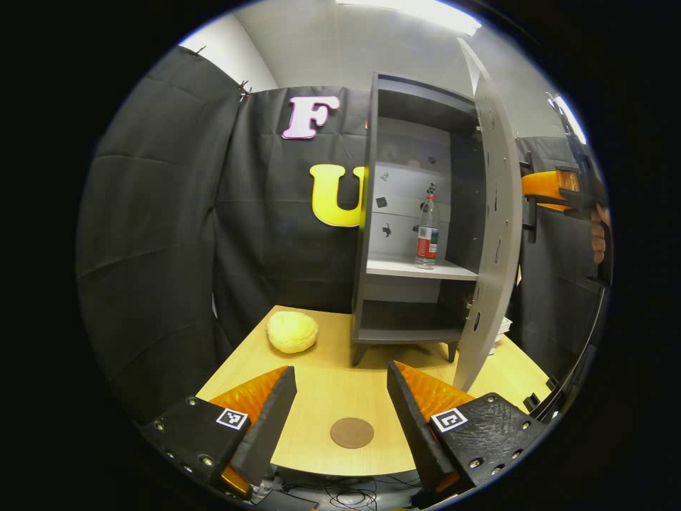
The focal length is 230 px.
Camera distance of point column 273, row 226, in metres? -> 1.014 m
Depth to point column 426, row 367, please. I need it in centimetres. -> 65.7 cm
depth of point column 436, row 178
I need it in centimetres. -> 72.4 cm
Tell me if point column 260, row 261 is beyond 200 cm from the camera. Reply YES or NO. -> NO
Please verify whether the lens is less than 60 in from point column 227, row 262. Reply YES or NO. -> YES
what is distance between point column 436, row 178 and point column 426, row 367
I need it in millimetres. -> 765 mm
